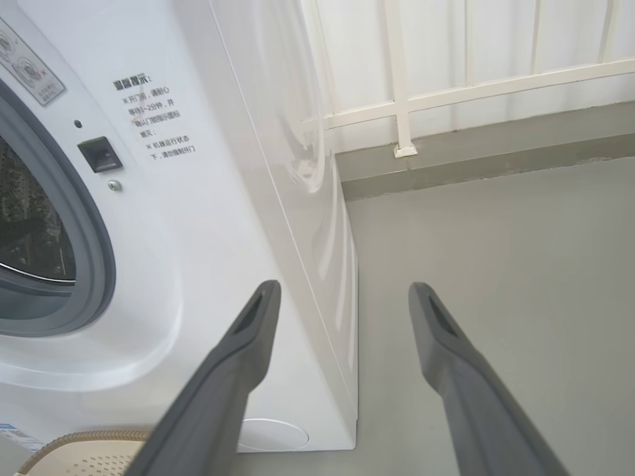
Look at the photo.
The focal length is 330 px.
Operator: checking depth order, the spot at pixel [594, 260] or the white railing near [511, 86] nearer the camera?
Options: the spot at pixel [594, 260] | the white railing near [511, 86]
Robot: the spot at pixel [594, 260]
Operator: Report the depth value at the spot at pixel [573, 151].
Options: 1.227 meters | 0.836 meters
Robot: 0.836 meters
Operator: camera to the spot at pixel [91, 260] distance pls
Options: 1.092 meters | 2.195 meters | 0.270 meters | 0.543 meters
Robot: 0.270 meters
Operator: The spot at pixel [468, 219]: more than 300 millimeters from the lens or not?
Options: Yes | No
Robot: Yes
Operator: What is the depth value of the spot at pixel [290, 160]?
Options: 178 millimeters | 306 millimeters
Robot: 306 millimeters
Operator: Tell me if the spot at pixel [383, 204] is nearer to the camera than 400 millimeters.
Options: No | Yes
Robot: No
